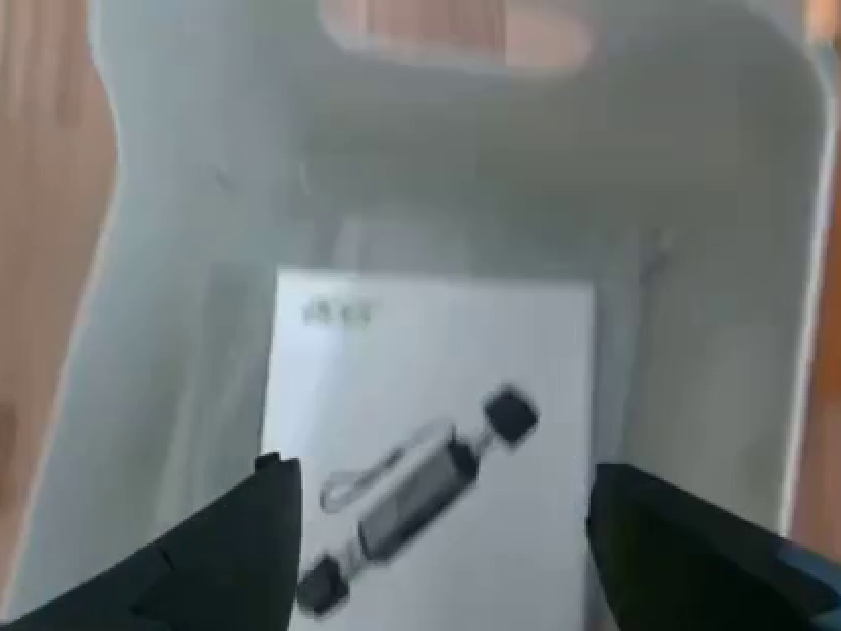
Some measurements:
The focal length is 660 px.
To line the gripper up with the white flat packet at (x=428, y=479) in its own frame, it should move 1 millimeter left and 30 millimeters down.
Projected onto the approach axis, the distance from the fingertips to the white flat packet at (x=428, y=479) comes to 54 millimeters.
